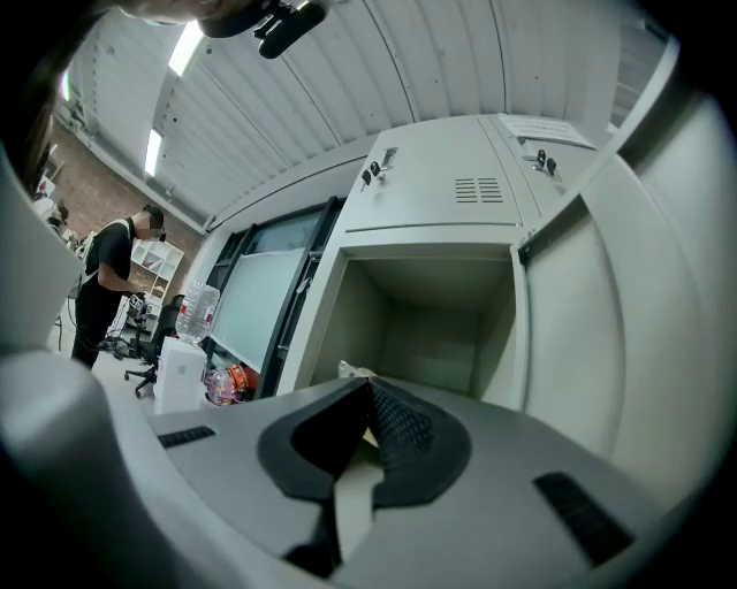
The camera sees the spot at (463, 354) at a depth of 47.8 centimeters.
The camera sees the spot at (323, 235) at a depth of 152.5 centimeters.
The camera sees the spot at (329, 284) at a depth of 25.8 centimeters.
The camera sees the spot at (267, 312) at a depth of 147.9 centimeters.
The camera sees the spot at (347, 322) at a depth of 36.1 centimeters.
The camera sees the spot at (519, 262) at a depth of 14.9 centimeters.
